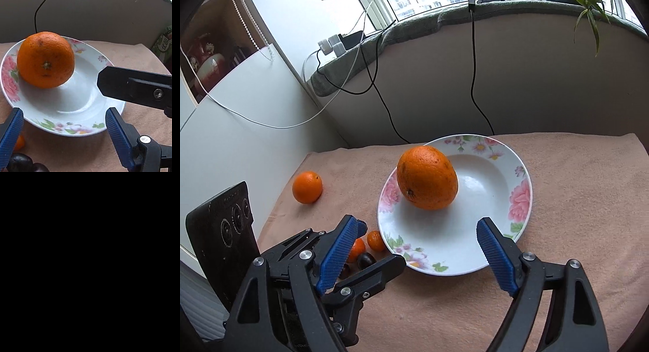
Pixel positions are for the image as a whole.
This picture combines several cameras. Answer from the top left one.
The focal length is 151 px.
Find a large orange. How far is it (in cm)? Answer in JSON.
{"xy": [46, 60], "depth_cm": 16.5}
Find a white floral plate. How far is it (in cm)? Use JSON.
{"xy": [87, 106], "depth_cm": 20.3}
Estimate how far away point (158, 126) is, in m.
0.21
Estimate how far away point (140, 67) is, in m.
0.33
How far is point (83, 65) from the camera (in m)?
0.25
